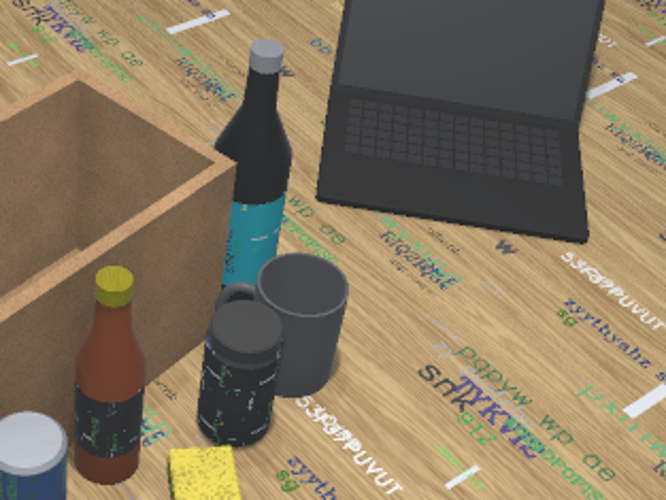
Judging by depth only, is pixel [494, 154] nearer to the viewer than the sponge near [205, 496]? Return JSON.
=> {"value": false}
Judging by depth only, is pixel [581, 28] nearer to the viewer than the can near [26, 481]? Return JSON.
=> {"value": false}
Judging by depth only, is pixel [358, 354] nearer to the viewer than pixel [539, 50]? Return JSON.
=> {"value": true}
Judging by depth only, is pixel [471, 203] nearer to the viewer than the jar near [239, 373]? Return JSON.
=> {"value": false}
